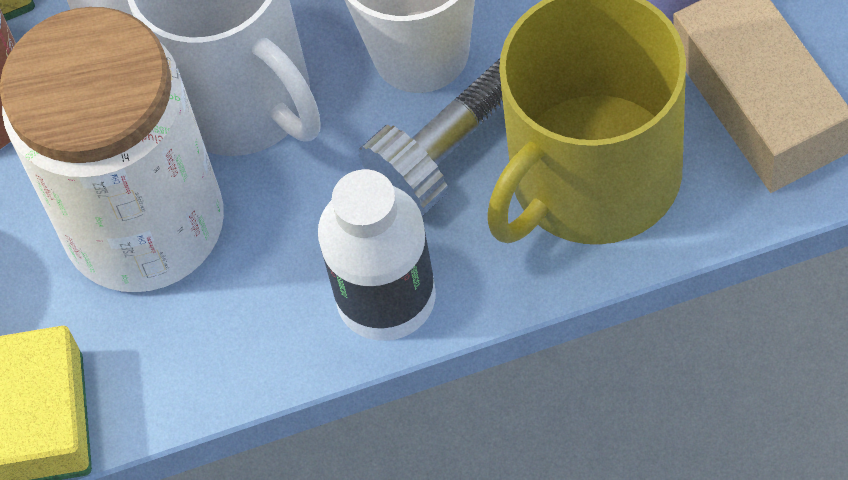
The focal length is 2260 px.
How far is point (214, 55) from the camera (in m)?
1.12
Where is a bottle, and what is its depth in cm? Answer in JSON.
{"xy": [377, 257], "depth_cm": 108.2}
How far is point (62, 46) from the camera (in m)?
1.07
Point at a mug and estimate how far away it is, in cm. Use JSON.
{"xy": [237, 69], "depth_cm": 113.7}
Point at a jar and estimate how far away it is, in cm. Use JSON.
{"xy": [112, 148], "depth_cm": 105.1}
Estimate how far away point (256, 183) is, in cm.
120.1
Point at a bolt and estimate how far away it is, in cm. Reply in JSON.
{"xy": [432, 142], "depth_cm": 116.5}
